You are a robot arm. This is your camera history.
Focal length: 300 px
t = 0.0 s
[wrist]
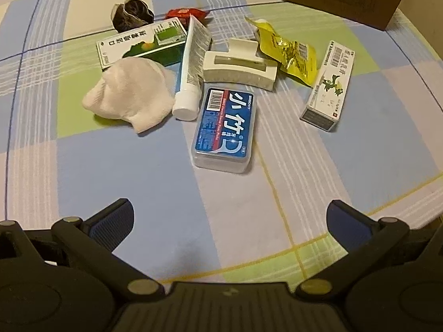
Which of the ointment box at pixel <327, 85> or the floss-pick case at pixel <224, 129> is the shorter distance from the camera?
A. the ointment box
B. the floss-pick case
B. the floss-pick case
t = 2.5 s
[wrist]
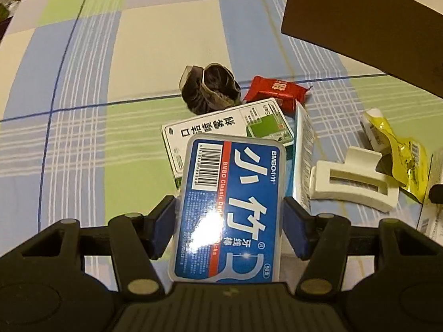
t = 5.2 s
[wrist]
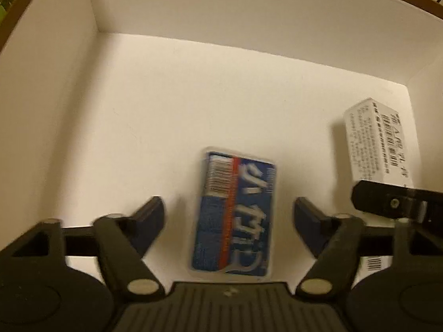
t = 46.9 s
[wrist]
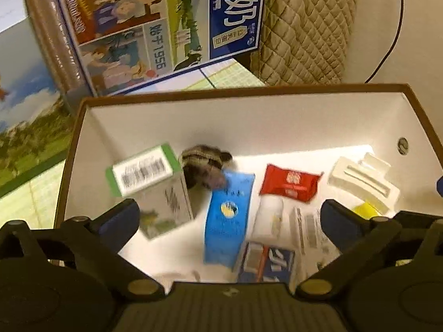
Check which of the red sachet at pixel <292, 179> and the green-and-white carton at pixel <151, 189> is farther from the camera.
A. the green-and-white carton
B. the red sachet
B. the red sachet
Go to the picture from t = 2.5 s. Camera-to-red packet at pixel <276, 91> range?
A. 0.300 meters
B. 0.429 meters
A. 0.300 meters
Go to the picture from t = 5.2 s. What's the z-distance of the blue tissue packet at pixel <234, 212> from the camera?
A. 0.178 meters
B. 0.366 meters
A. 0.178 meters
